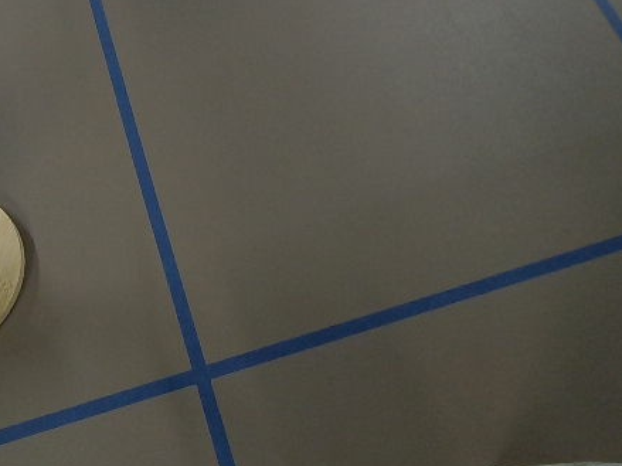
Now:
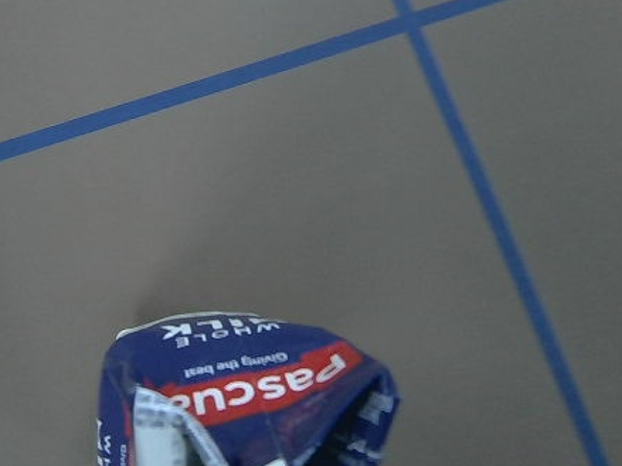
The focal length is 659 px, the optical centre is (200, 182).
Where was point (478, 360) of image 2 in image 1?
out of view
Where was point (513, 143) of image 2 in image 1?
out of view
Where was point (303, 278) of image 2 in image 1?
out of view
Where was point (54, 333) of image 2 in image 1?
[479, 455]
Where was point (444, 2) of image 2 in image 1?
out of view
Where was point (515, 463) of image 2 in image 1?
out of view
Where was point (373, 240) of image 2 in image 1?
out of view
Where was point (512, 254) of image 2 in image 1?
out of view
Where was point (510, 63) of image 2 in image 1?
out of view
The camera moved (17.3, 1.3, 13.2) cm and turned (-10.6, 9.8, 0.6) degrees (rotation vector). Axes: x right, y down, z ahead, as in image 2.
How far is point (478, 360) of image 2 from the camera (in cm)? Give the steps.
In image 1: out of view, so can't triangulate
Depth by eye ~ 34.1 cm
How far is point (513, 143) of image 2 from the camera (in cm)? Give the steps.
In image 1: out of view, so can't triangulate
Depth by eye ~ 36.7 cm
